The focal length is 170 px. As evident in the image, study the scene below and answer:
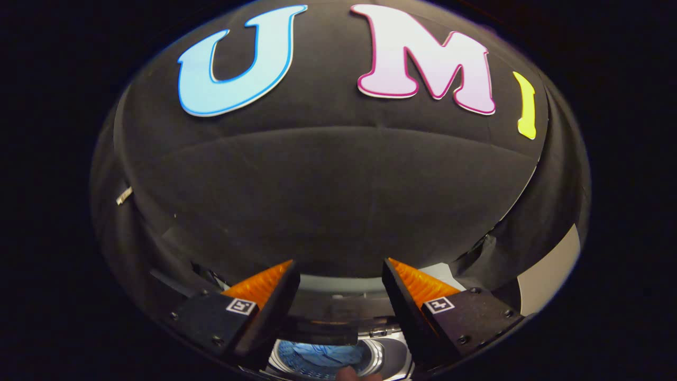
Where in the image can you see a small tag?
[125, 196]

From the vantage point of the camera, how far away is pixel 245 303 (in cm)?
6.4

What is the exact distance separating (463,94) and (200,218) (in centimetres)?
81.6

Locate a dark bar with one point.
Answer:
(322, 332)

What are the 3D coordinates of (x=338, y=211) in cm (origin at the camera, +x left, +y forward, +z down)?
(1.2, 42.4, 4.1)

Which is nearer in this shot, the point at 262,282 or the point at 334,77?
the point at 262,282

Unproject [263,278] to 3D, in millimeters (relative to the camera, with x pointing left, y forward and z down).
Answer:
(60, 108, 70)

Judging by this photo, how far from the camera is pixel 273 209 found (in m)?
0.40

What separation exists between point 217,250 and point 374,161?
64.2cm

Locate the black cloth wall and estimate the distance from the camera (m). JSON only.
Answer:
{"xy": [327, 190], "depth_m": 0.383}

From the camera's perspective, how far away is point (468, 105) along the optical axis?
0.26 metres

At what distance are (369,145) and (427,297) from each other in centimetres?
30.7

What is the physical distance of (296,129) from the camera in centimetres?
29.1

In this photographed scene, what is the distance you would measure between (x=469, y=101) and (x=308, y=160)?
405 millimetres

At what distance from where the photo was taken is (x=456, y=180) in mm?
394

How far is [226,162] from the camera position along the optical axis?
0.31 metres

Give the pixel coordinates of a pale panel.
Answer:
(550,275)

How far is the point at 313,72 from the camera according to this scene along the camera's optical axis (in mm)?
221

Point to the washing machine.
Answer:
(344,304)

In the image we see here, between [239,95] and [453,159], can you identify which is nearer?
[239,95]

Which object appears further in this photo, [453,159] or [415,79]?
[453,159]

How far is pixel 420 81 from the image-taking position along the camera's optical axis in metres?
0.24
